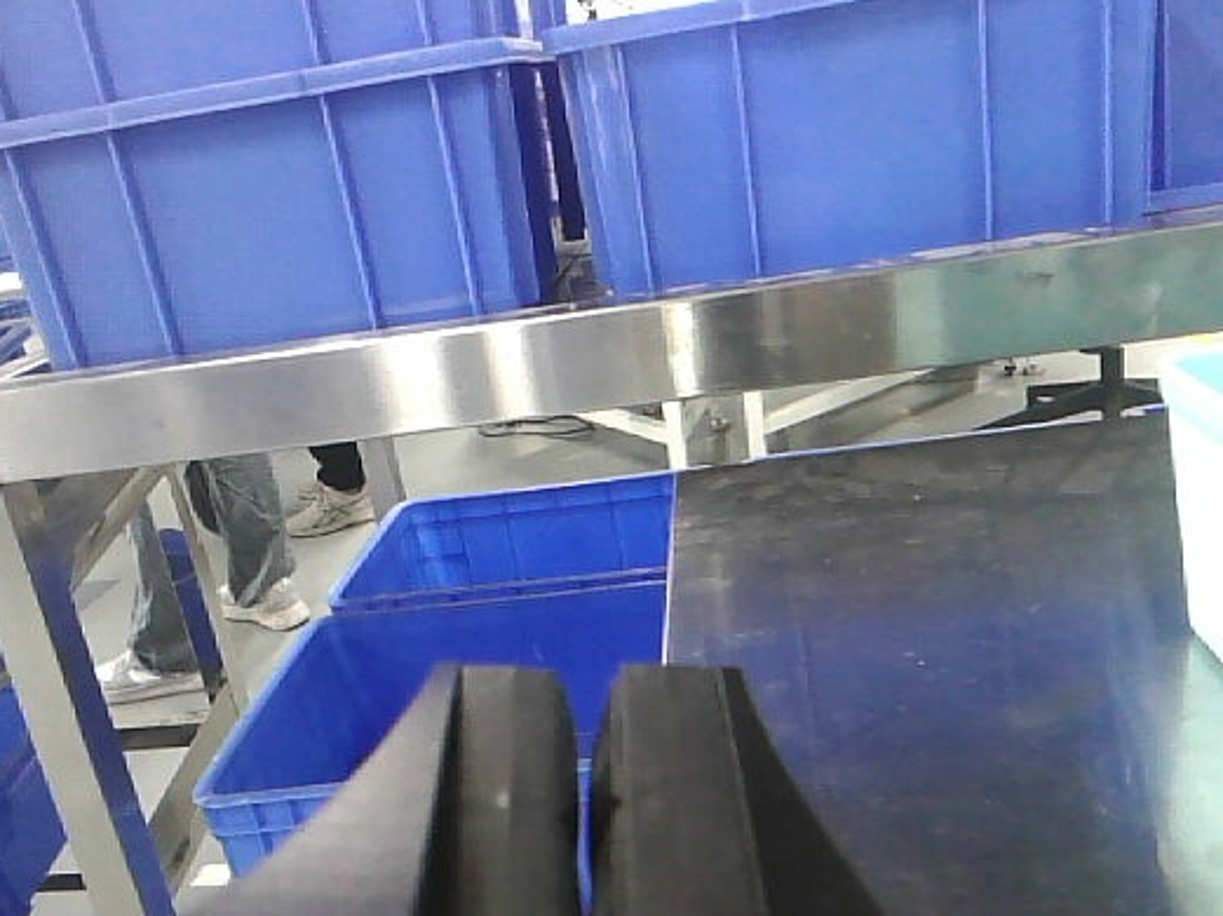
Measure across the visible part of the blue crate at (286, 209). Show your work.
Actual span: about 31.8 cm
Opposite edges: (16, 256), (521, 170)
Span in the image = sqrt((521 - 16)^2 + (256 - 170)^2) = 512 px
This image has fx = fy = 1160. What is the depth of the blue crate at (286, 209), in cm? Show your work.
Distance = focal length * actual span / span in the image = 1160 * 31.8 / 512 = 72.0 cm
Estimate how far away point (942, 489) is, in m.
0.600
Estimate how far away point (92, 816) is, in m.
0.805
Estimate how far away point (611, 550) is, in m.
1.463
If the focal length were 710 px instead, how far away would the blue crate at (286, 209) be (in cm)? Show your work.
Distance = focal length * actual span / span in the image = 710 * 31.8 / 512 = 44.1 cm
